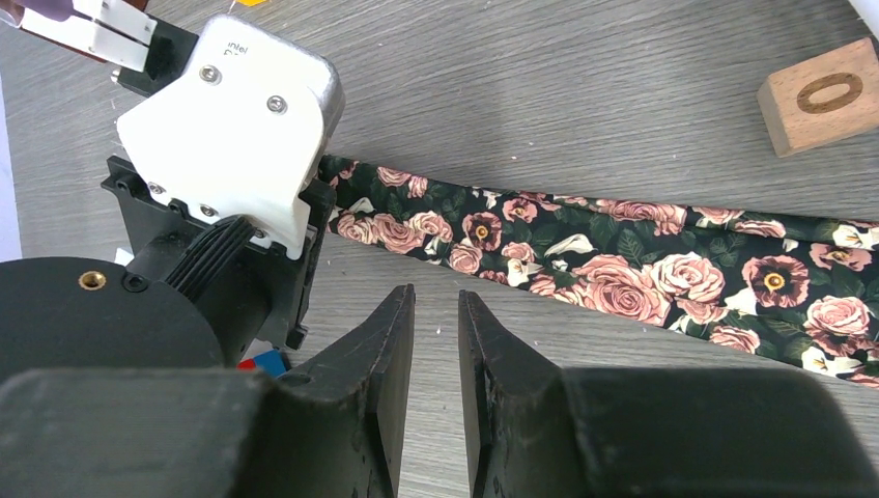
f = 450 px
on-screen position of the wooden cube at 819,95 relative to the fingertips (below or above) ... above
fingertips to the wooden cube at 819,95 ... 0.155m
